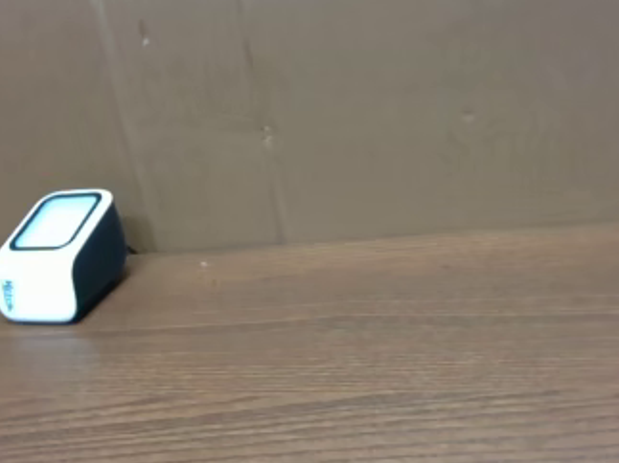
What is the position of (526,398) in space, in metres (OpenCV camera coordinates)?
(0.135, 0.105, 0.382)

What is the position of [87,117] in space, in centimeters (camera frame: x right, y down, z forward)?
(-23.0, -11.7, 65.0)

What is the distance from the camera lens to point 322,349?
18.33 inches

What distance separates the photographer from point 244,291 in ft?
1.883

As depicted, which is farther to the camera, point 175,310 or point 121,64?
point 121,64

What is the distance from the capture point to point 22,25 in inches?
24.51

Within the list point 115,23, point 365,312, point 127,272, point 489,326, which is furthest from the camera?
point 127,272

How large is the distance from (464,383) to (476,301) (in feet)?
0.360

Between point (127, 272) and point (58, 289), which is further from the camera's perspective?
point (127, 272)

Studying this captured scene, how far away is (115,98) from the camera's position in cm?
63.6

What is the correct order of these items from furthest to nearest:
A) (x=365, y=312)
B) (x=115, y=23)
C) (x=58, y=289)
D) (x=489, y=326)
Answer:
1. (x=115, y=23)
2. (x=58, y=289)
3. (x=365, y=312)
4. (x=489, y=326)

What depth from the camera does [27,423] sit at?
430 millimetres

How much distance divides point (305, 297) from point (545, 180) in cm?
25.6

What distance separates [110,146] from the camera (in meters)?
0.658

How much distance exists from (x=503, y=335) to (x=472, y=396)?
0.243 feet

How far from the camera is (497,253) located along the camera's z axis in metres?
0.571

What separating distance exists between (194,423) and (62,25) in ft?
1.384

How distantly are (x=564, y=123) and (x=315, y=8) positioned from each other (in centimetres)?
24.8

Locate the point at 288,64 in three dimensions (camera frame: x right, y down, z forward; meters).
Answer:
(-0.019, -0.156, 0.591)

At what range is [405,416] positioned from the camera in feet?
1.254

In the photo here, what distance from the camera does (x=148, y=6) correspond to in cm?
59.2

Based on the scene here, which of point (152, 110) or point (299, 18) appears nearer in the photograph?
point (299, 18)

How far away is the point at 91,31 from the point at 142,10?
5.9 cm
